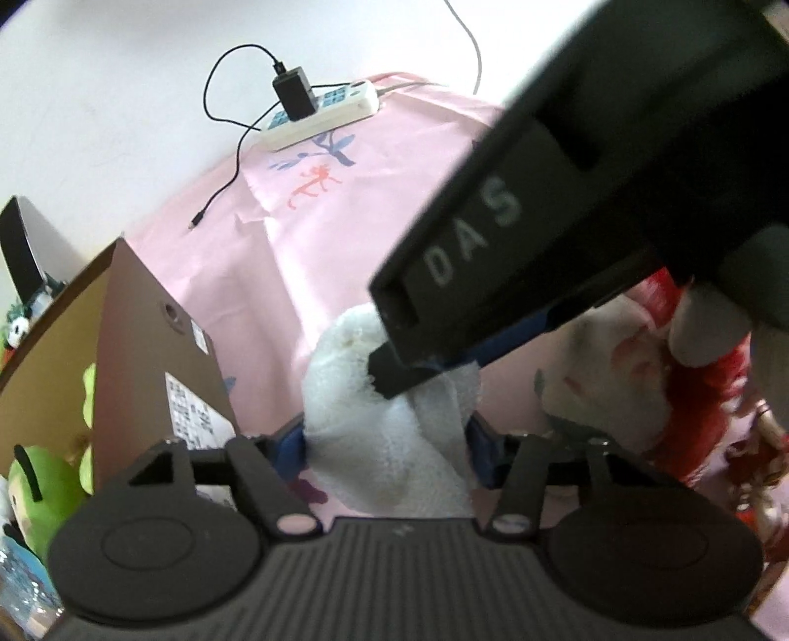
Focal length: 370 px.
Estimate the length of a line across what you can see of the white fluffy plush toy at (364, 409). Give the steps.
Physical span ≈ 5.9 cm
Opposite edges: (303, 407), (470, 414)
Span in pixels = √((470 − 303)² + (414 − 407)²) = 167 px
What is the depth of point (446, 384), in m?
0.12
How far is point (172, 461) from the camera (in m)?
0.08
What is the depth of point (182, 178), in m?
0.46
